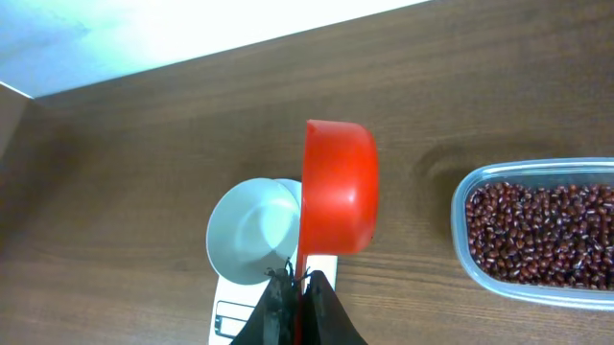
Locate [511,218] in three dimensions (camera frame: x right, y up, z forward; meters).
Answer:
(0.193, -0.044, 0.287)

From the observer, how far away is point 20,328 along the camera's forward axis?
0.535 metres

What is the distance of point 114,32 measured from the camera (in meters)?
0.605

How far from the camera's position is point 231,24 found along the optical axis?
1.843 feet

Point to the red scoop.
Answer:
(338, 187)

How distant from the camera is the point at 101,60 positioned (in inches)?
27.12

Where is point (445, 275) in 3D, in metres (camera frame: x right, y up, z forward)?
(0.152, -0.111, 0.333)

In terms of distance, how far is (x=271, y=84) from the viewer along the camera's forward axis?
538mm

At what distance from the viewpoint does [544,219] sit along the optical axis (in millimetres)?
279

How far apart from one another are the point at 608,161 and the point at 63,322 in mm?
738

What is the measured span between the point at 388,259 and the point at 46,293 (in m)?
0.593

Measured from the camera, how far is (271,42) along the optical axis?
582 mm

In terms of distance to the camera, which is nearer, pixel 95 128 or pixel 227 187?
pixel 227 187

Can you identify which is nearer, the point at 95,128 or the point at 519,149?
the point at 519,149

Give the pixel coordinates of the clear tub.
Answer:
(457, 225)

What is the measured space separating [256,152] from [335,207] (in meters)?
0.411

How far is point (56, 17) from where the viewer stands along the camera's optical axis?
23.00 inches

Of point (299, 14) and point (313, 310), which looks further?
point (299, 14)

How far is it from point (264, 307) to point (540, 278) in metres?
0.290

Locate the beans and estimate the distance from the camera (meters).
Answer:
(542,235), 0.271 meters
